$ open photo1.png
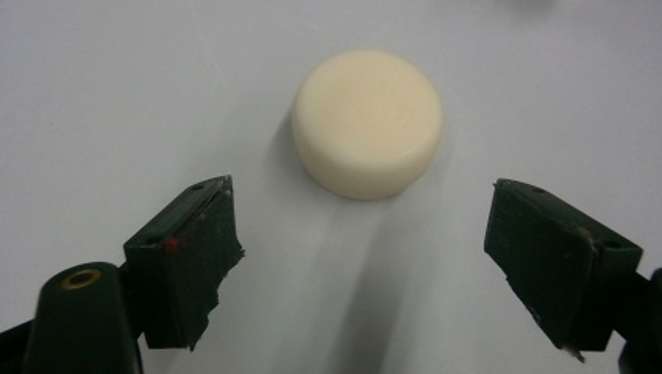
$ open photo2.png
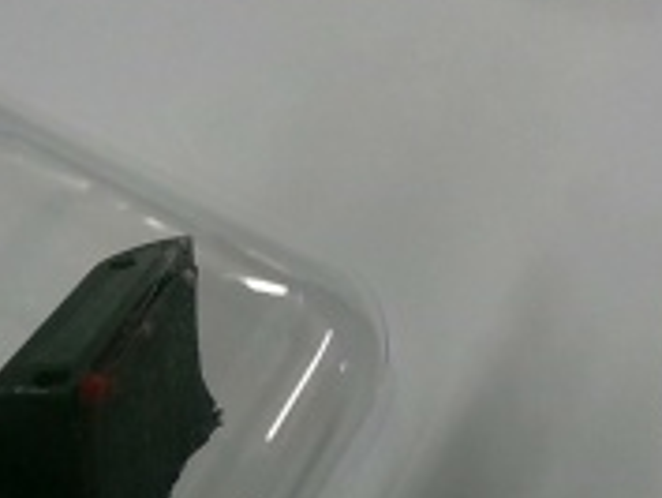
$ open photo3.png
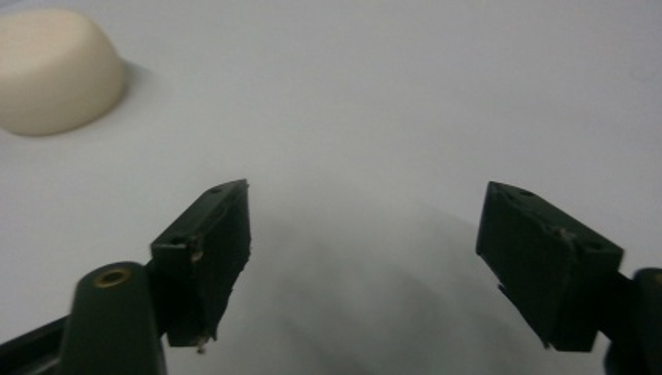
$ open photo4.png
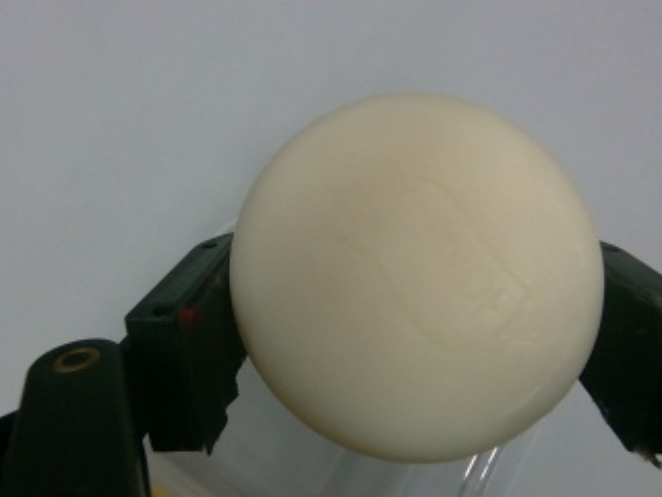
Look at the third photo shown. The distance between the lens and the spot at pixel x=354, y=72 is 204 mm.
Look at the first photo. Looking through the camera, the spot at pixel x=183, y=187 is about 165 mm away.
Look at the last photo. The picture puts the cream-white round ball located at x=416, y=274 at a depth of 66 mm.
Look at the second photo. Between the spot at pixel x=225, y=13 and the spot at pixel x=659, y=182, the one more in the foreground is the spot at pixel x=659, y=182.
